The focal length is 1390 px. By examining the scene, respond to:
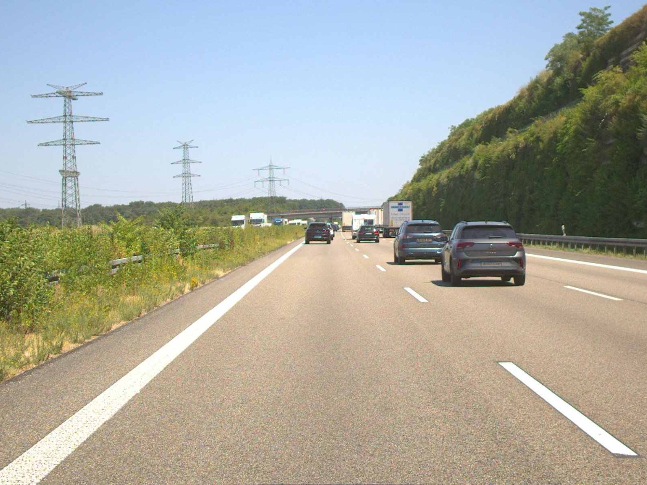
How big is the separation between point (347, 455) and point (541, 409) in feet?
8.91

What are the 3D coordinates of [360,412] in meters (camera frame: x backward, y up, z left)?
(-11.15, -1.36, -0.30)

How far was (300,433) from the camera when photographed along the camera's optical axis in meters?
10.00

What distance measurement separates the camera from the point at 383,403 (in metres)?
11.7

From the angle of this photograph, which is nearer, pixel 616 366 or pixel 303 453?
pixel 303 453

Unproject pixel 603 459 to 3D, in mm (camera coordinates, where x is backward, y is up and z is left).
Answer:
(-8920, -1389, -1805)

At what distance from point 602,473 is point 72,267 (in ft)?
55.7

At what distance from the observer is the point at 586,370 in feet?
46.6

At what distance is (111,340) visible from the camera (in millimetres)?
17748

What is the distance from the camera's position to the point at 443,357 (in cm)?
1569

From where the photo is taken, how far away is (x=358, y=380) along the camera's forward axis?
13310 millimetres

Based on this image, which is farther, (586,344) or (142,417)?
(586,344)

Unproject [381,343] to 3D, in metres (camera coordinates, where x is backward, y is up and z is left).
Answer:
(-17.45, -1.26, -0.73)

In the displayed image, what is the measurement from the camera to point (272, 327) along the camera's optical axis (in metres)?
19.8

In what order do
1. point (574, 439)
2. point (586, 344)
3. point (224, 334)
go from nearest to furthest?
point (574, 439) → point (586, 344) → point (224, 334)

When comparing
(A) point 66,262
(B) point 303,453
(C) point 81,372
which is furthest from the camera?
(A) point 66,262

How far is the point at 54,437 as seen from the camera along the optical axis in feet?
31.7

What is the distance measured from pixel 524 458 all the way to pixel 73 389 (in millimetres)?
5111

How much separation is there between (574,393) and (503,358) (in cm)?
296

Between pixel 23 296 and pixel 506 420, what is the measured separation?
1047cm

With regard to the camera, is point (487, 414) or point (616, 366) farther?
point (616, 366)

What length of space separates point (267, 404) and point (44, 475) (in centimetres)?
347

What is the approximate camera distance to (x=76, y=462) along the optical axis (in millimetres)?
8837
